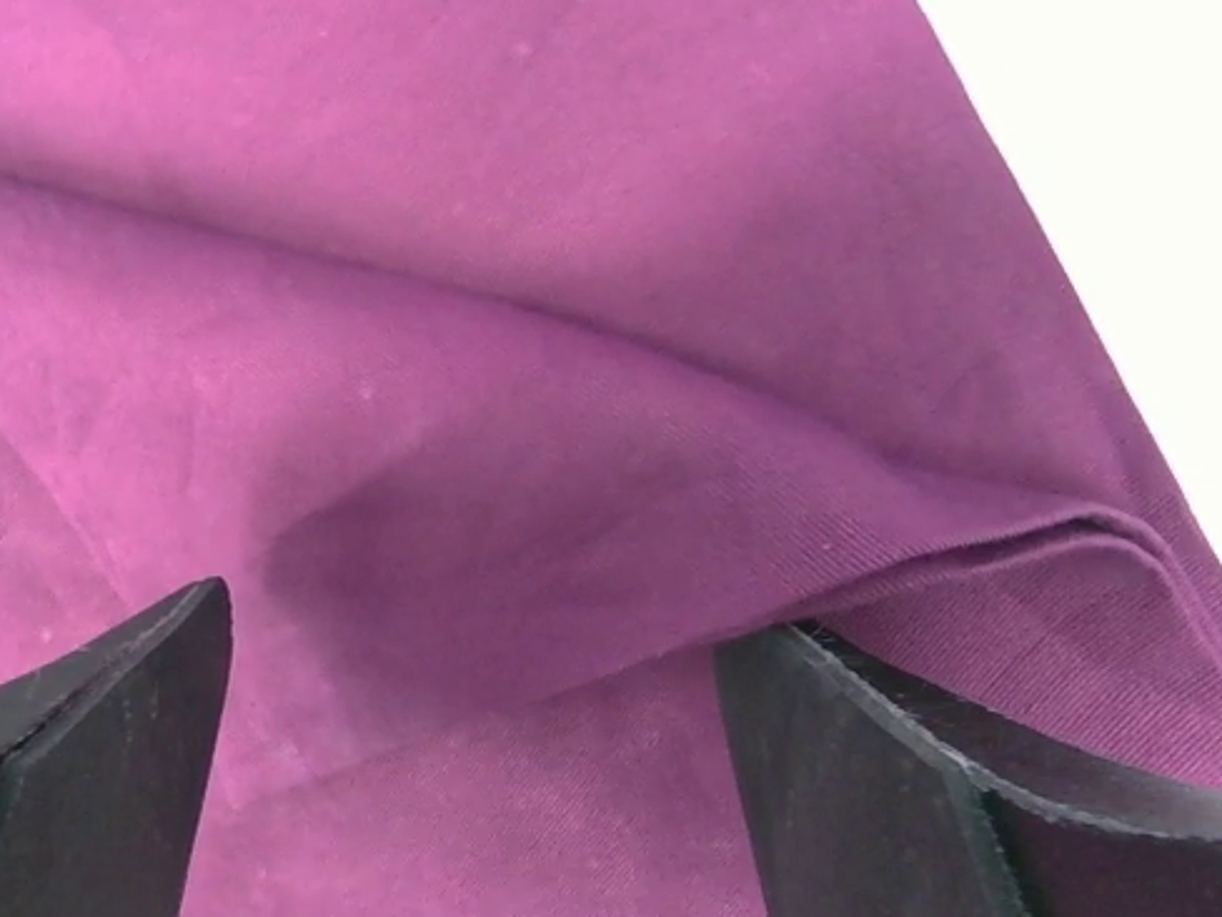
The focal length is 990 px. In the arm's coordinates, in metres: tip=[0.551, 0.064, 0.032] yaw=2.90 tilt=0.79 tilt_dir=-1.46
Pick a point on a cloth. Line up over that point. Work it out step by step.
Cloth: pixel (527, 274)
Spot straight below the gripper: (468, 607)
Error right in the image ≈ 0.006 m
Error up in the image ≈ 0.050 m
Image right, in the arm's axes = (cos(yaw), sin(yaw)) = (cos(2.90), sin(2.90)) = (-0.971, 0.239)
Image up, in the arm's axes = (-sin(yaw), cos(yaw)) = (-0.239, -0.971)
Move = error right · image right + error up · image up = 0.006 · (-0.971, 0.239) + 0.050 · (-0.239, -0.971) = (-0.018, -0.047) m
Target = tip + move = (0.551, 0.064) + (-0.018, -0.047) = (0.533, 0.017) m
Length of the move = √((-0.018)² + (-0.047)²) = 0.050 m
Already lined up (within 0.02 m)? 0.050 ≥ 0.02, so no
